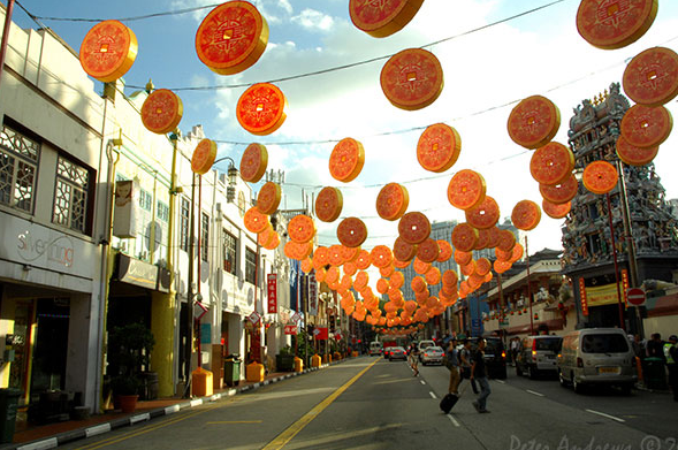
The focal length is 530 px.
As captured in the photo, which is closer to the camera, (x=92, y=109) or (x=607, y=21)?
(x=607, y=21)

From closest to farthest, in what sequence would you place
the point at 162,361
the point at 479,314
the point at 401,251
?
the point at 162,361
the point at 401,251
the point at 479,314

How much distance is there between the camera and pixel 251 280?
33.2m

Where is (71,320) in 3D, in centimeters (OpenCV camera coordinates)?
(-746, 267, 1453)

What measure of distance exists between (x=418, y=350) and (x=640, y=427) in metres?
38.2

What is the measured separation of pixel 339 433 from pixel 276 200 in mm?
8371

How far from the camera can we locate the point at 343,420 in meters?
11.4

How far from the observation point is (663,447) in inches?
311

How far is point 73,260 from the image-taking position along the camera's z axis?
13.8m

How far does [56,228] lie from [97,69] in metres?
4.82

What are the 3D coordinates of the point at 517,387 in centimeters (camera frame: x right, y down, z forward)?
(655, 597, 1960)

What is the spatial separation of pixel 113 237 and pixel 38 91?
4.81m

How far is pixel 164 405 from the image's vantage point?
51.3 feet

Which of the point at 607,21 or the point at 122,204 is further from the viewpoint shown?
the point at 122,204

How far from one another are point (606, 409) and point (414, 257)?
43.8 feet

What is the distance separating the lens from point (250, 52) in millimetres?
8281

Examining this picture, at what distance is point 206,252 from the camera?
23836 millimetres

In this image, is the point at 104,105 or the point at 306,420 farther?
the point at 104,105

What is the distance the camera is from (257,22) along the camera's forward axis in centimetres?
832

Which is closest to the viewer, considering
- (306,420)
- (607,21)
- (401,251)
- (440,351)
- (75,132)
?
(607,21)

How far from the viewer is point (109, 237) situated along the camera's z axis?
50.0ft

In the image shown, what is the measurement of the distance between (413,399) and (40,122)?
12.4 metres

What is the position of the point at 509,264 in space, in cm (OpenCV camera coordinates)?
(853, 196, 2666)
